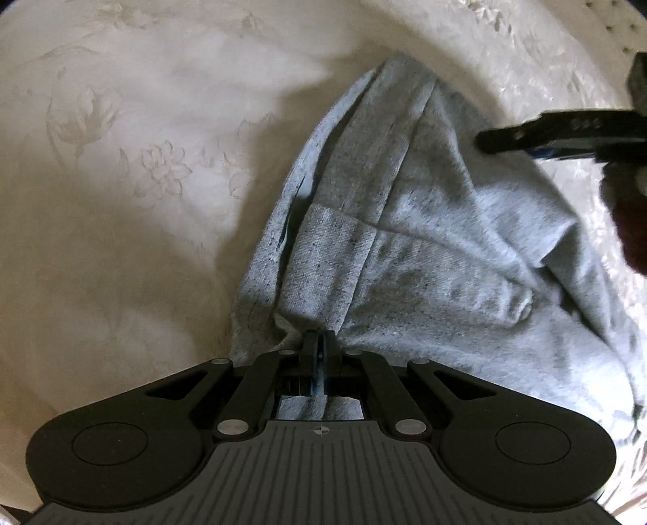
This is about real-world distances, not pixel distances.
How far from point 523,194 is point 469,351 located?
0.12m

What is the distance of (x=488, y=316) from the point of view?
0.17 meters

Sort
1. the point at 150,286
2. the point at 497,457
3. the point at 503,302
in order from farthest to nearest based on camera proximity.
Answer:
the point at 503,302 > the point at 150,286 > the point at 497,457

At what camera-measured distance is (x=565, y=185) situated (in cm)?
25.3

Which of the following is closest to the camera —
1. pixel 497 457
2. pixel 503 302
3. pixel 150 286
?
pixel 497 457

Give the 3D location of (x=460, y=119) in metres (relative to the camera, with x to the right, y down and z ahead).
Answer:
(0.101, -0.114, 0.186)

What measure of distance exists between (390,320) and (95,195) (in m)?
0.19

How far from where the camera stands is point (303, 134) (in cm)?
17.5

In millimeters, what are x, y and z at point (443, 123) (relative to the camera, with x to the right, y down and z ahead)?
(77, -96, 166)

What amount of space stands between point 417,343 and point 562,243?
0.488 ft

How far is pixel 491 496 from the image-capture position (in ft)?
0.12

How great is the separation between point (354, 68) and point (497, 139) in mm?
120

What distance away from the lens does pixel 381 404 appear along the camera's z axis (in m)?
0.07

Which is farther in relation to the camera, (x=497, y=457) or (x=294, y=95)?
(x=294, y=95)

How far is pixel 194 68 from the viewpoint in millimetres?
162

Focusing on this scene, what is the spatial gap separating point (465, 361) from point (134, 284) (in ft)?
0.65

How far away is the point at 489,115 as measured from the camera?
0.752ft

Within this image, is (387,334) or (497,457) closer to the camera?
(497,457)

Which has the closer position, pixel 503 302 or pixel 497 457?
pixel 497 457

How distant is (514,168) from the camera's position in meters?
0.18

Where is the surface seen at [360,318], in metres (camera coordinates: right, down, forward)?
(0.019, 0.024, 0.158)

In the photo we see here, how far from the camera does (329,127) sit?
6.66 inches

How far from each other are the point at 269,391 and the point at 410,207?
0.13 m
